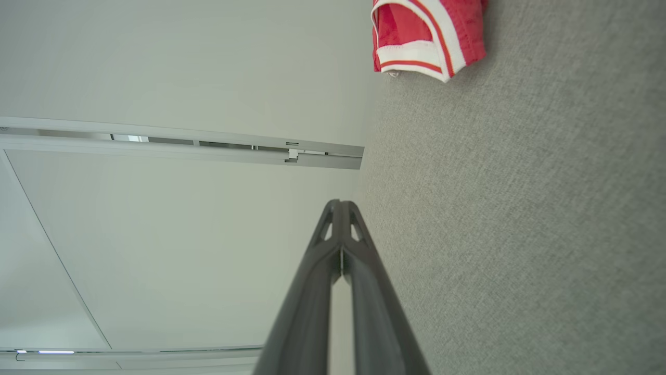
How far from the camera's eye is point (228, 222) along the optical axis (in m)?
0.770

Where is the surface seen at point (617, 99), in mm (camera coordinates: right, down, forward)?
(116, -35, 97)

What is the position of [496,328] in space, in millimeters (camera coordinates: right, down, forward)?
(98, 84, 150)

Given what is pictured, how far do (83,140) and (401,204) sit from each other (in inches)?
30.16

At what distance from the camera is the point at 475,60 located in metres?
0.156

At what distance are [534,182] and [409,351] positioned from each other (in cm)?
12.4

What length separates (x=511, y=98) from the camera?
14.6cm

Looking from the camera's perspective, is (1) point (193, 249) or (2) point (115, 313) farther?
(2) point (115, 313)

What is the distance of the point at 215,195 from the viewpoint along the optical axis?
718 mm

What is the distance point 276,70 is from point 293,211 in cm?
40.2

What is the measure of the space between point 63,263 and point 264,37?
92.0 cm

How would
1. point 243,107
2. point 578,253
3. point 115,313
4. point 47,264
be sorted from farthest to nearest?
point 115,313, point 47,264, point 243,107, point 578,253

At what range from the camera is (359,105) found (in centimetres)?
70.2

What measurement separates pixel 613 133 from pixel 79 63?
0.835m

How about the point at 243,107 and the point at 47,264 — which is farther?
the point at 47,264

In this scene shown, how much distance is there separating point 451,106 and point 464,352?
177 mm

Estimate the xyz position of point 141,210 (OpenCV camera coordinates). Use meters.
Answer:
(-0.537, 0.067, 0.720)

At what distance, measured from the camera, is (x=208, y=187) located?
70.2cm

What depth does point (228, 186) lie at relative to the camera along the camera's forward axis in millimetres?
711

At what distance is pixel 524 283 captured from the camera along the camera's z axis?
134mm

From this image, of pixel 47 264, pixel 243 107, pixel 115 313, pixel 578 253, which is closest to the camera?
pixel 578 253

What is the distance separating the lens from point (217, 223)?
765 mm

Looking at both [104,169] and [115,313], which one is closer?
[104,169]
